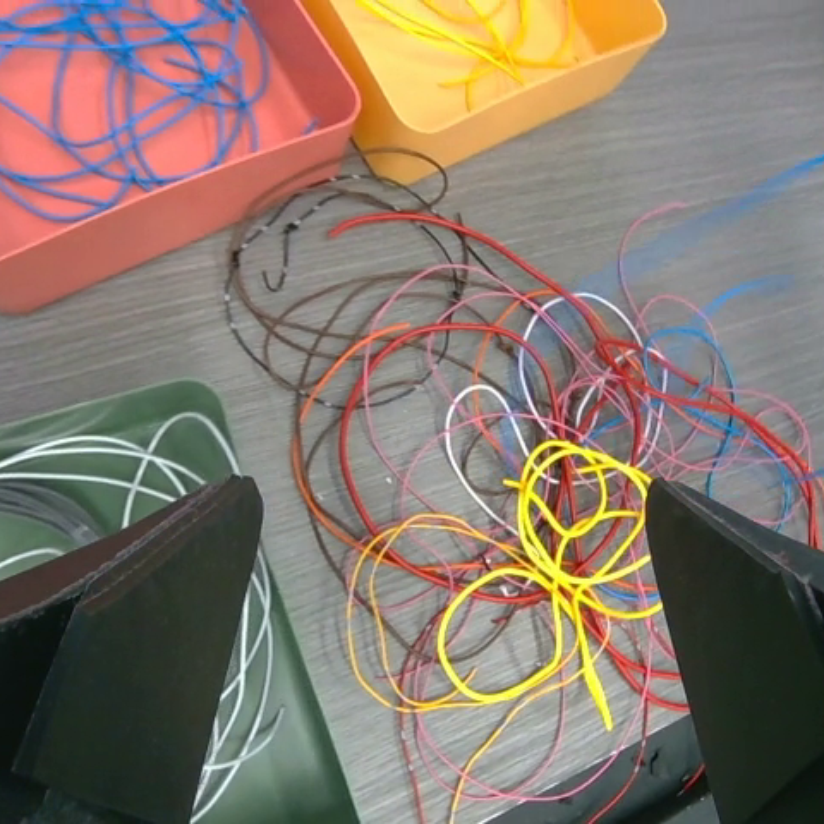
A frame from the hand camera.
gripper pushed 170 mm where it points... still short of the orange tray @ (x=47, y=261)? no
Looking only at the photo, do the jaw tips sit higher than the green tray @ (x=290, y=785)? yes
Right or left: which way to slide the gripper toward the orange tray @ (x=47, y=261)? left
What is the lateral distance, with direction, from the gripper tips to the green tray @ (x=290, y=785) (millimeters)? left: 74 mm
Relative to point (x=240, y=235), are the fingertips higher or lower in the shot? lower
